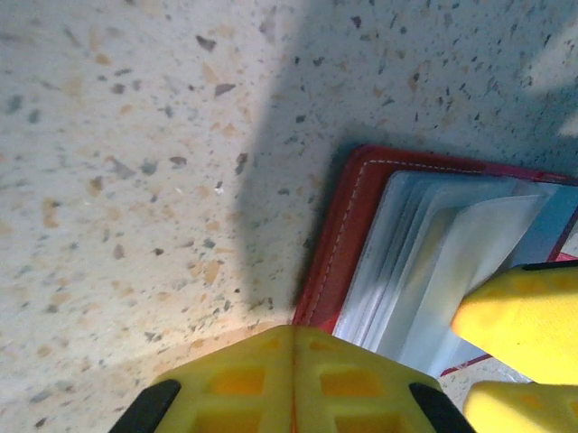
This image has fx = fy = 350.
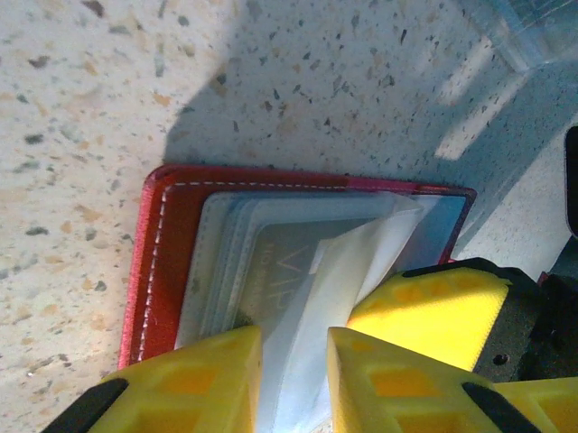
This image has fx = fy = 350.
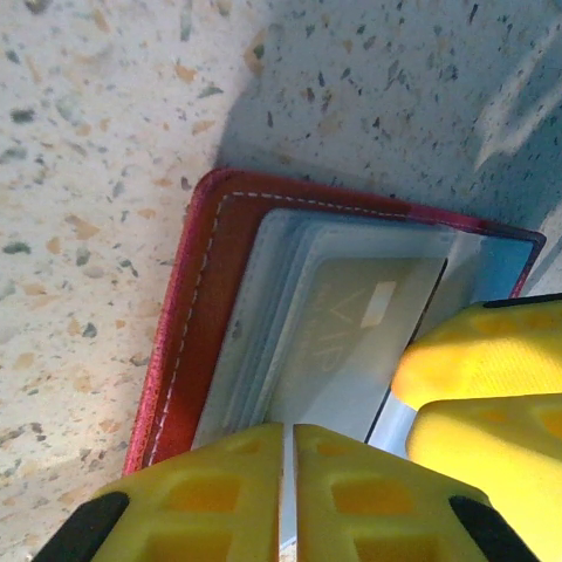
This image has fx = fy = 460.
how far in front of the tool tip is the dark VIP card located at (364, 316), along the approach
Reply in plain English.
Moving straight along its axis, the tool tip reaches the level of the dark VIP card located at (364, 316) after 1.8 cm.

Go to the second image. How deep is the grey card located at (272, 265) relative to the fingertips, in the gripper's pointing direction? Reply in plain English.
Depth-wise, along the approach, the grey card located at (272, 265) lies in front of the fingers by 0.7 cm.

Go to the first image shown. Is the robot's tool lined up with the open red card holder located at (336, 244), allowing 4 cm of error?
yep

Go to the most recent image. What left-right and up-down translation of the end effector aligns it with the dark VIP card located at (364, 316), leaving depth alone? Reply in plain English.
To line the gripper up with the dark VIP card located at (364, 316), it should move 1.6 cm to the right and 2.1 cm up.

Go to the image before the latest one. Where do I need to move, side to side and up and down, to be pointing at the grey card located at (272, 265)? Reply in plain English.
The gripper is lined up with the grey card located at (272, 265) once it moves 0.6 cm to the left and 2.0 cm up.

